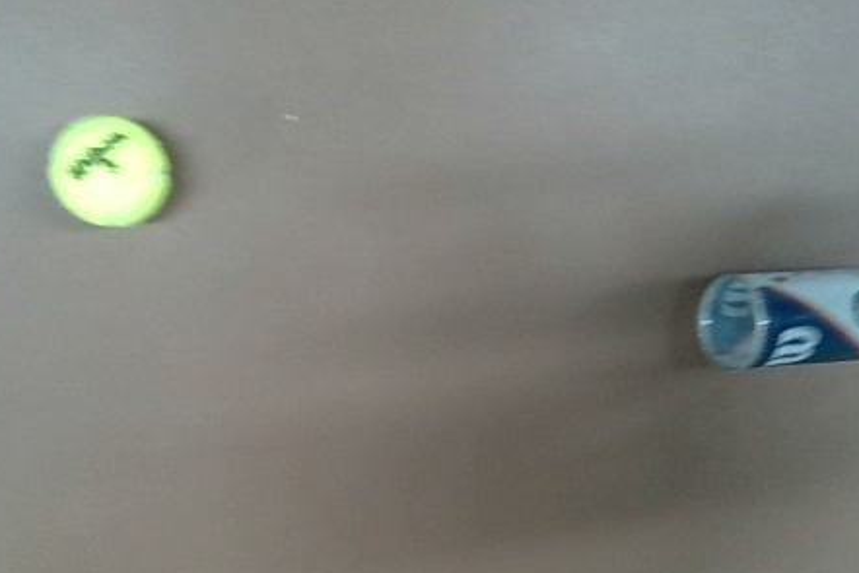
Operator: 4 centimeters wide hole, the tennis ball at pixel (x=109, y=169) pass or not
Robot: no
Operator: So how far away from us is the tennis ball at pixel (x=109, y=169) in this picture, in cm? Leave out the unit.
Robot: 45
